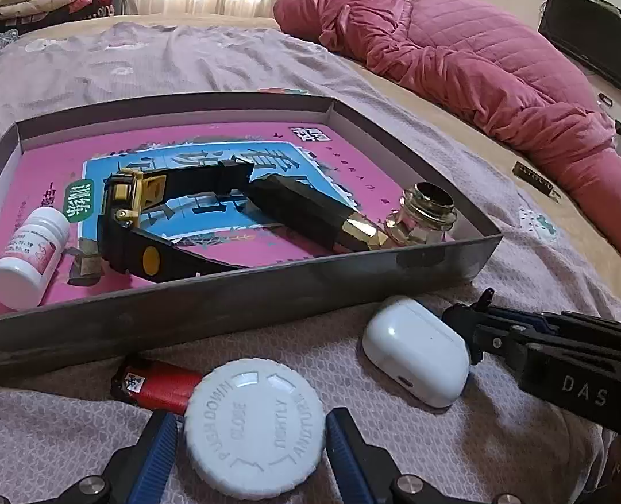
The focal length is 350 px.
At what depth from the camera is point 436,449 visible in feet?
0.430

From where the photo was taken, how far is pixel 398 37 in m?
0.794

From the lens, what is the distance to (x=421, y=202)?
7.92 inches

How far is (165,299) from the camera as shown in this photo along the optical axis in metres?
0.112

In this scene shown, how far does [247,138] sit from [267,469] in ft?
0.848

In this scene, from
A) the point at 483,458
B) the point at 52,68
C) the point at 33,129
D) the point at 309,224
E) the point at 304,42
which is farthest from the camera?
the point at 304,42

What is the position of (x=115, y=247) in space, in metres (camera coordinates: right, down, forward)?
(-0.078, -0.004, 0.128)

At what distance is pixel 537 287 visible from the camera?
0.227 metres

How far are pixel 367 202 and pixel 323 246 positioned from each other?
71 millimetres

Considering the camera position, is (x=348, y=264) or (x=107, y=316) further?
(x=348, y=264)

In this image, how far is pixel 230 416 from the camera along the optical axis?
0.100m

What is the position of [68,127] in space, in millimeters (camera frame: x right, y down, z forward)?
(-194, -118, 234)

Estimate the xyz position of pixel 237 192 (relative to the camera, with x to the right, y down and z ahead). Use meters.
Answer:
(-0.044, -0.038, 0.214)

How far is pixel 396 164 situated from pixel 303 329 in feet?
0.595

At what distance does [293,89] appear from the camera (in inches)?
18.09

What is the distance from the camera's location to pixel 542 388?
0.354ft

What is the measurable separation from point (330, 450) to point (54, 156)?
0.276 meters

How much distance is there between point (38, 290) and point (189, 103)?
227mm

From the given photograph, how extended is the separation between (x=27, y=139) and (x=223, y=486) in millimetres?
301

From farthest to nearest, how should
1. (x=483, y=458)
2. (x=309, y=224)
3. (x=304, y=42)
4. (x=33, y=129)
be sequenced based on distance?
(x=304, y=42), (x=33, y=129), (x=309, y=224), (x=483, y=458)

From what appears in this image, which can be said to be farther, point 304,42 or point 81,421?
point 304,42

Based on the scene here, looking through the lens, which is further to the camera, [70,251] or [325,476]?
[70,251]

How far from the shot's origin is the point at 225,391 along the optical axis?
10.5 centimetres
